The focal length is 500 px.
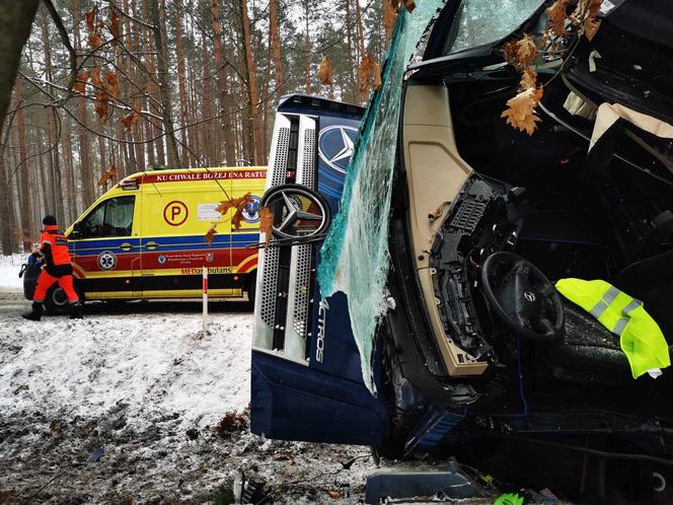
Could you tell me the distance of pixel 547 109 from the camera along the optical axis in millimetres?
2727

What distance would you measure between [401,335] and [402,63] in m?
1.28

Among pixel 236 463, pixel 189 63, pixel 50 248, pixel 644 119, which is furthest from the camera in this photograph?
pixel 189 63

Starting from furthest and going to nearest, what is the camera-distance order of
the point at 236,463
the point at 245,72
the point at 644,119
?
1. the point at 245,72
2. the point at 236,463
3. the point at 644,119

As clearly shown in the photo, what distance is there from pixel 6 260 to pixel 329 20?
1624cm

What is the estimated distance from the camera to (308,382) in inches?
100

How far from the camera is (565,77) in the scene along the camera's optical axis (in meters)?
2.37

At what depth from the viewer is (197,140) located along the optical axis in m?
23.7

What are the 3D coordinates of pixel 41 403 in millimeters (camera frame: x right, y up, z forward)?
(-3167, -1614, 5395)

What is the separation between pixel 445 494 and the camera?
7.30 feet

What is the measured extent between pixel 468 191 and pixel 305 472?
243cm

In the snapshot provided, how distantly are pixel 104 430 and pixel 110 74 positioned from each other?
3669 millimetres

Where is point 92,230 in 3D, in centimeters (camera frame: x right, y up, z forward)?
(-436, 39, 899)

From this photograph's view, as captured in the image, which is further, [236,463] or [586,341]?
[236,463]

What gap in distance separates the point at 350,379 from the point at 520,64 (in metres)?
1.71

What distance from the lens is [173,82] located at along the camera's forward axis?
794 inches

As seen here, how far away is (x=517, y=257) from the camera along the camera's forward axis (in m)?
2.54

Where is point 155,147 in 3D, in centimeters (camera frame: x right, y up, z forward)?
(-803, 466, 2234)

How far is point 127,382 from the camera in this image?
563 cm

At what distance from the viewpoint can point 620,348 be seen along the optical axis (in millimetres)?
2354

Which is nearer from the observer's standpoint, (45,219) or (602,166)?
(602,166)

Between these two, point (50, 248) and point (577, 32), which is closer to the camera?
point (577, 32)

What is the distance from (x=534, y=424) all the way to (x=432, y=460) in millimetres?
538
